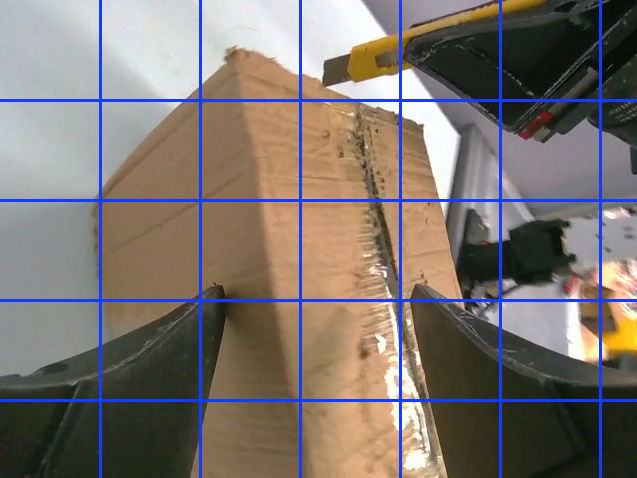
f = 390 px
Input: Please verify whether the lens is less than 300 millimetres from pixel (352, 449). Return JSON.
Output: {"result": true}
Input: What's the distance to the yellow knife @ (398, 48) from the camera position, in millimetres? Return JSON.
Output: {"result_mm": 223}
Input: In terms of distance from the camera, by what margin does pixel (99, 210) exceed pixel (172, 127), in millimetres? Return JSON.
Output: {"result_mm": 75}
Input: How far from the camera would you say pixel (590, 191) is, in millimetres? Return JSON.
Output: {"result_mm": 783}
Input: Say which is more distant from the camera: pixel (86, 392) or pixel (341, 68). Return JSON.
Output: {"result": "pixel (341, 68)"}
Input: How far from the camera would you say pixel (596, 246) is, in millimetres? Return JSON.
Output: {"result_mm": 481}
